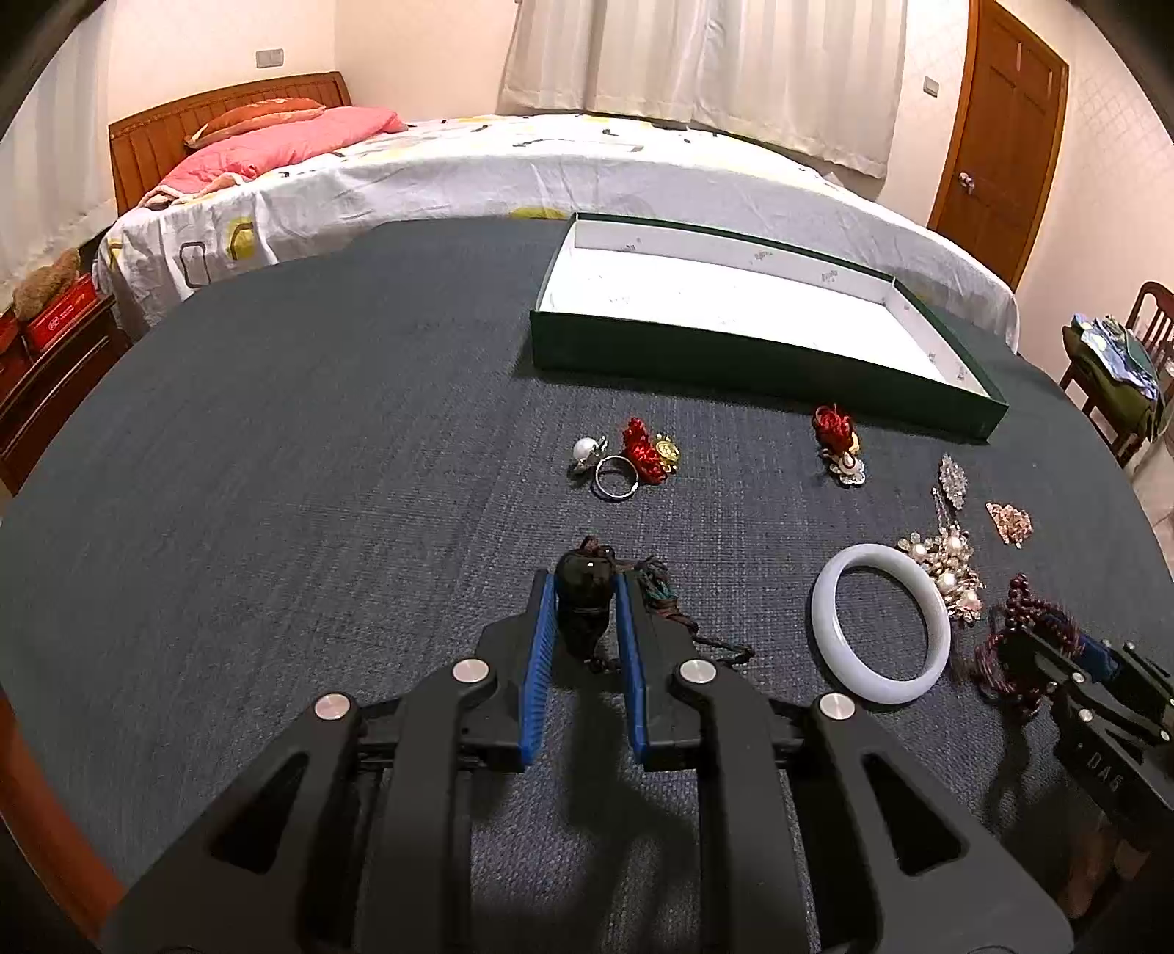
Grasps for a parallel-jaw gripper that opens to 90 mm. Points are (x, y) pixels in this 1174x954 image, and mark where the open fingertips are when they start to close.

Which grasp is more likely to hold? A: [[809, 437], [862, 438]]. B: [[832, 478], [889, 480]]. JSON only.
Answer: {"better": "A", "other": "slips"}

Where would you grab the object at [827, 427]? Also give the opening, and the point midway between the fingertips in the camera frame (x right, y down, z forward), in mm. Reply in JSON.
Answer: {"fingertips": [[805, 438], [869, 443]], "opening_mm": 44, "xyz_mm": [133, -18, 211]}

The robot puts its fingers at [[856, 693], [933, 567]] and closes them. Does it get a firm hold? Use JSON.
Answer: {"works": false, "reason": "blocked"}

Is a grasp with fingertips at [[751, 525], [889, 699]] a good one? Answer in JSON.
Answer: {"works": false, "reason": "slips"}

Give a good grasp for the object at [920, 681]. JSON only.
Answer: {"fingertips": [[819, 540], [936, 712]]}

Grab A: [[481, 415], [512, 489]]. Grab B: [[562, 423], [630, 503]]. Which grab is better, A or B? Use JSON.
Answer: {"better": "B", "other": "misses"}

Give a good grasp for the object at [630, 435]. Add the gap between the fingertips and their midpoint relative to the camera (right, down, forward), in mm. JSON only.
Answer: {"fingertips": [[609, 498], [623, 422]], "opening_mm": 46, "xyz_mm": [13, -7, 190]}

